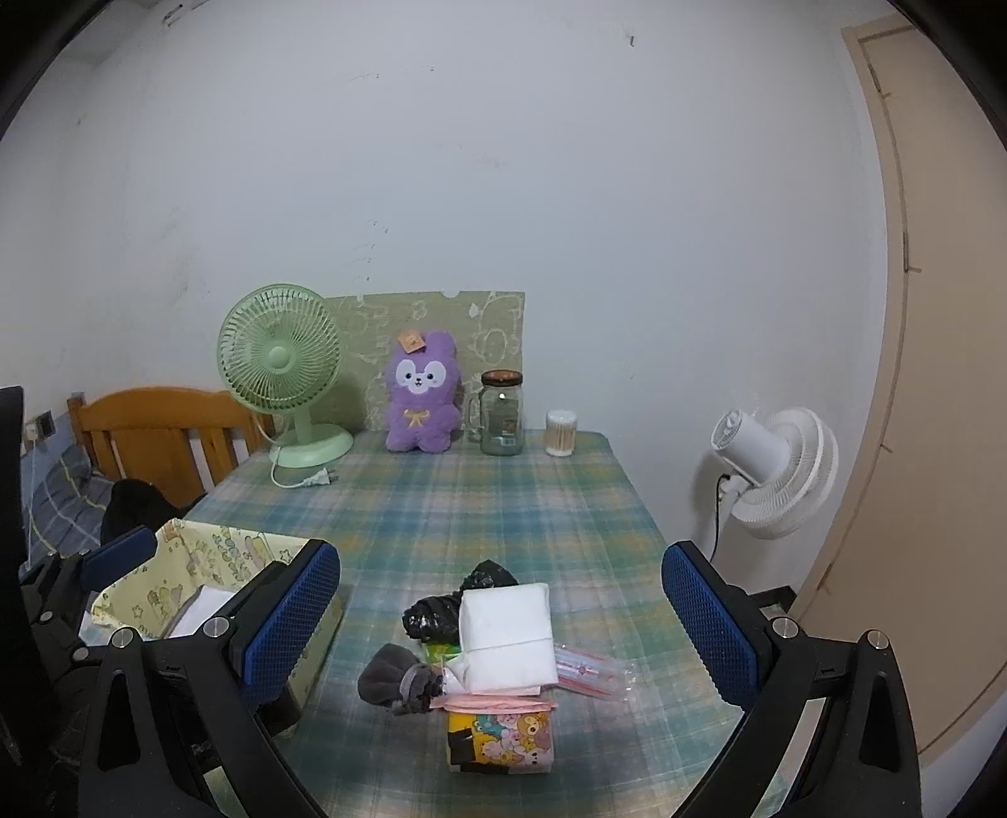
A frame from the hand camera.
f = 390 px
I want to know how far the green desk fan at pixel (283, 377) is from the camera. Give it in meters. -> 0.532 meters
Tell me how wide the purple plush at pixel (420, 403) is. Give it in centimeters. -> 12.4 centimeters
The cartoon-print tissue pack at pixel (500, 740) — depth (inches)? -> 8.2 inches
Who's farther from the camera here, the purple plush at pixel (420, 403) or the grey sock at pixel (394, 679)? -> the purple plush
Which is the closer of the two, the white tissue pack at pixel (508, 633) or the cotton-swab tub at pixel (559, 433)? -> the white tissue pack
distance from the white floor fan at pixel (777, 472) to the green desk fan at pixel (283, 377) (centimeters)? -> 89.5 centimeters
